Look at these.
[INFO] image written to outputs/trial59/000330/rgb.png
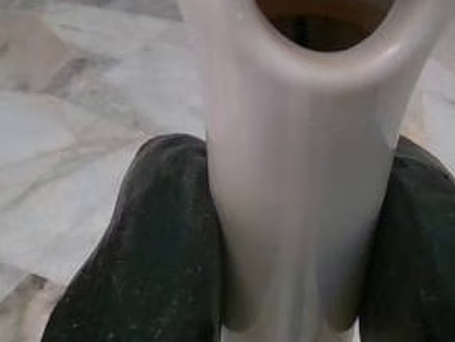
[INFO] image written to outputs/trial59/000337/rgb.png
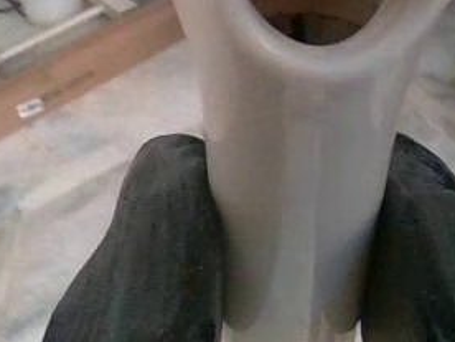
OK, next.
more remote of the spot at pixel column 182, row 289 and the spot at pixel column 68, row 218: the spot at pixel column 68, row 218
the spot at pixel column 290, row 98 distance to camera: 6.4 centimeters
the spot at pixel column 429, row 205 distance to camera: 7.7 centimeters
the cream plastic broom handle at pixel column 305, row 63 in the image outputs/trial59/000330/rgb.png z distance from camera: 6.1 centimeters
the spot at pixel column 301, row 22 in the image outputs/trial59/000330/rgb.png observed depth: 7.2 centimeters
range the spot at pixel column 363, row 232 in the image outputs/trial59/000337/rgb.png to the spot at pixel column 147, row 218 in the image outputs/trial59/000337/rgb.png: 2.6 centimeters
